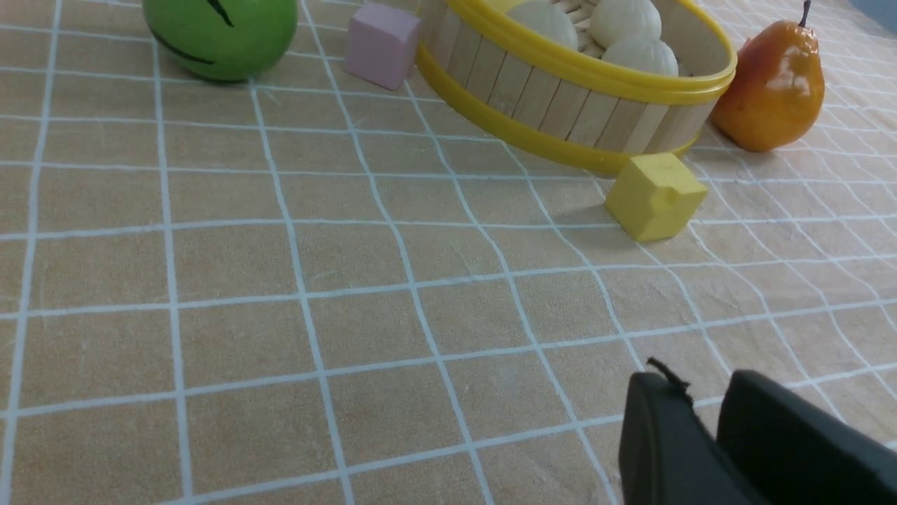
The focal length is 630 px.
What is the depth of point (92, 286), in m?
0.23
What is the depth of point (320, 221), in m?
0.29
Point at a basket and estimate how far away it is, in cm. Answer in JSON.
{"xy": [584, 111], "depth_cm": 36.1}
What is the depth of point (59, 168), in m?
0.27
